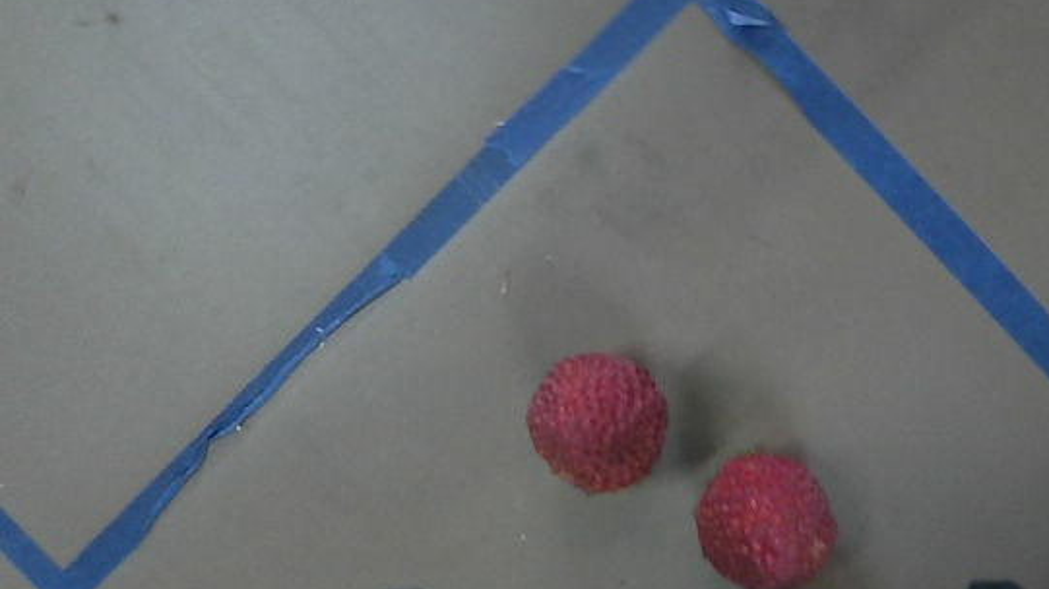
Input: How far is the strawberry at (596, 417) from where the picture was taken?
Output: 0.192 m.
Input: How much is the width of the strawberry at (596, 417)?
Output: 0.031 m.
